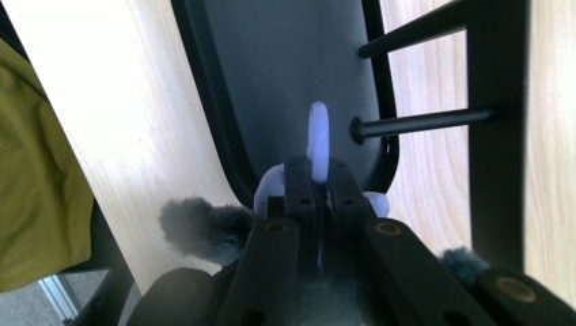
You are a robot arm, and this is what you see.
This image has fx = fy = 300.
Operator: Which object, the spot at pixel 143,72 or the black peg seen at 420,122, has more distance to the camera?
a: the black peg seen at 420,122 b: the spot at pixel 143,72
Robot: b
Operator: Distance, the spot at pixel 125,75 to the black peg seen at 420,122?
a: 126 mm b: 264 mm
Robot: b
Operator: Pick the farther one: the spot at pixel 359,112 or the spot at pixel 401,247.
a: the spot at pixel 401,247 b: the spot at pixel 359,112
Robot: b
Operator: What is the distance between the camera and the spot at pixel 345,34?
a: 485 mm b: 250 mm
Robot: b
